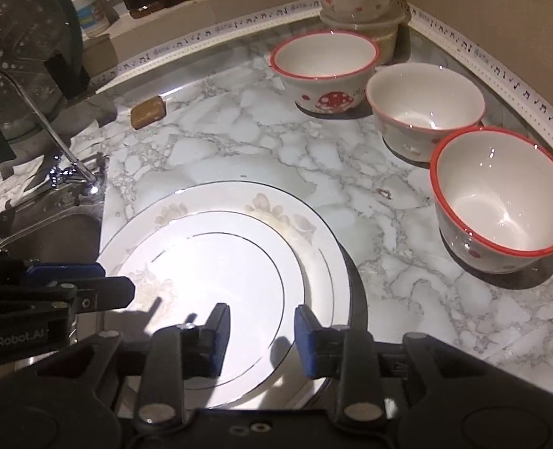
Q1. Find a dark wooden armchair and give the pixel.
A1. Not in this picture

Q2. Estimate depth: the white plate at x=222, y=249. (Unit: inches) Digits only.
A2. 10.6

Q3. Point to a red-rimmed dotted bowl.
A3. x=502, y=196

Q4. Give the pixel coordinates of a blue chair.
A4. Not in view

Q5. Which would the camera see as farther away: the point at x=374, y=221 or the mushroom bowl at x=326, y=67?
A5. mushroom bowl at x=326, y=67

